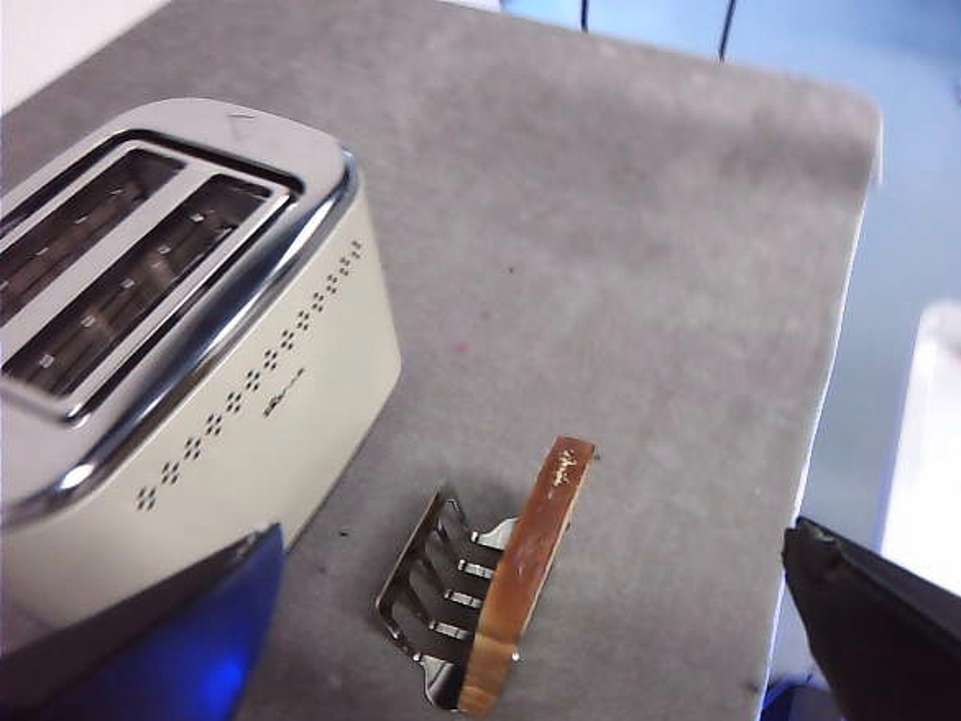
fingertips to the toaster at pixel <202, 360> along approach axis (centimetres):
18.5
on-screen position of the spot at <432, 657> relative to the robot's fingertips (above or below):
below
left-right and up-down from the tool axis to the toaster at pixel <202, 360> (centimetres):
14.1 left / 2.5 down
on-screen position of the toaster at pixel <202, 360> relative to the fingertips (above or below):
above
